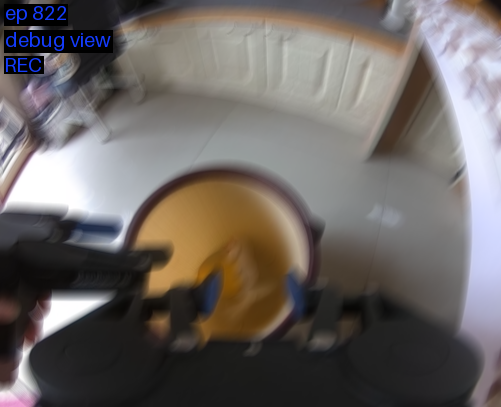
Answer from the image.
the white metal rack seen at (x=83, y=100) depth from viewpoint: 31 inches
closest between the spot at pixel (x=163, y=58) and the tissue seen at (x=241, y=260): the tissue seen at (x=241, y=260)
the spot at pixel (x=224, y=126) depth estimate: 40 inches
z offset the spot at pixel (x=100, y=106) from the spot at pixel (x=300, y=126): 9 inches
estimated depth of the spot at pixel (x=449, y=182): 34 inches
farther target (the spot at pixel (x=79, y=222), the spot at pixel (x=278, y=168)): the spot at pixel (x=278, y=168)
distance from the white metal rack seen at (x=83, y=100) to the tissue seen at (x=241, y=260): 43 inches
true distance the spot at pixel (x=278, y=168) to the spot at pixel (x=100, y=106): 53 inches
